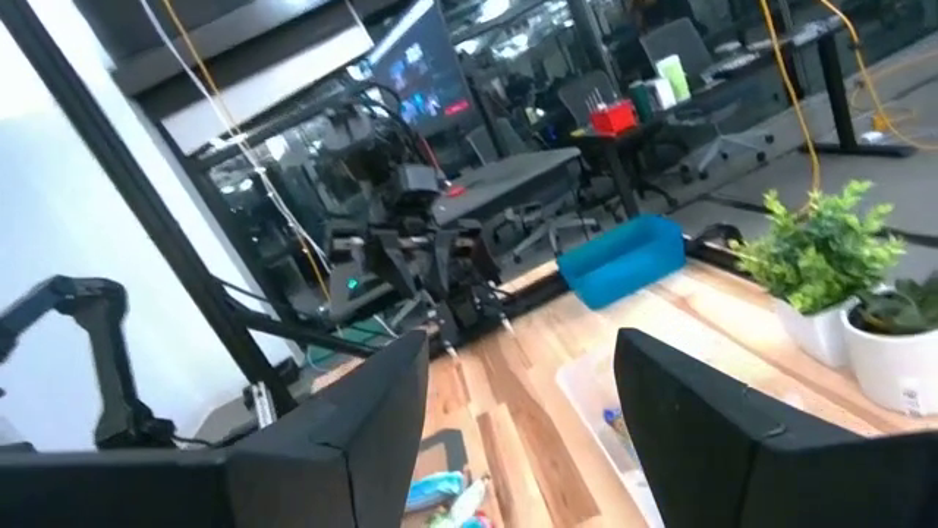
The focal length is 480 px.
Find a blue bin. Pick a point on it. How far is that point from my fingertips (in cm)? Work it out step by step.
Where the fingertips would meet: pixel (523, 346), depth ≈ 10.9 cm
Blue bin: pixel (633, 255), depth ≈ 73.0 cm
Forward = object depth − fingertip depth = 73.0 − 10.9 = 62.1 cm
Right of the fingertips ≈ 22.9 cm
Down from the fingertips ≈ -3.3 cm
Total distance = √(forward² + right² + down²) = √(62.1² + 22.9² + (-3.3)²) = 66.3 cm
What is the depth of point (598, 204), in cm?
379.2
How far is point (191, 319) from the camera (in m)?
3.54
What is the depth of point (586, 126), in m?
2.96
